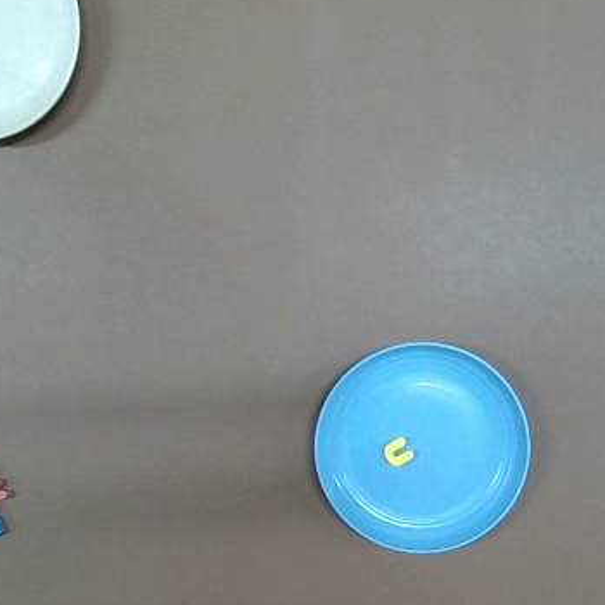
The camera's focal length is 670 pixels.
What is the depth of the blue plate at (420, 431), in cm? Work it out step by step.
True size ≈ 19.7 cm
Opposite edges: (315, 447), (529, 447)
Apparent size = 529 - 315 = 214 px
Depth = focal length · true size / apparent size = 670 · 19.7 / 214 = 61.7 cm
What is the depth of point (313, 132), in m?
0.604
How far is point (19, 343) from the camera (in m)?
0.641
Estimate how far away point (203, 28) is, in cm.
59.6
